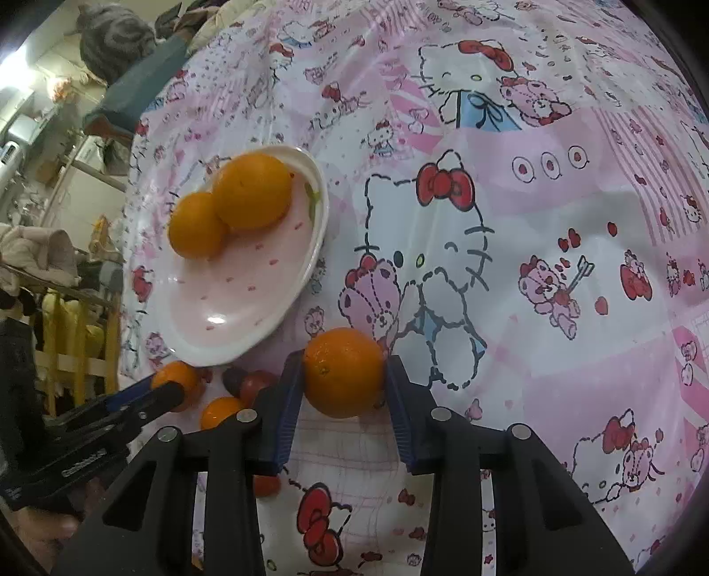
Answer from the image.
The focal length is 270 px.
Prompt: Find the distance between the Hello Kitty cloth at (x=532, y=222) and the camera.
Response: 12.6 centimeters

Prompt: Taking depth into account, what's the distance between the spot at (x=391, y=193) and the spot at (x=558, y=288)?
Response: 11.3 centimeters

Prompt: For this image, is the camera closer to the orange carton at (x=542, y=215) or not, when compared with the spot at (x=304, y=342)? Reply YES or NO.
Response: orange carton not found

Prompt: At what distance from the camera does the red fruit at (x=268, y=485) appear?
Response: 14.1 centimeters

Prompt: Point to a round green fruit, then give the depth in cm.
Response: not in the image

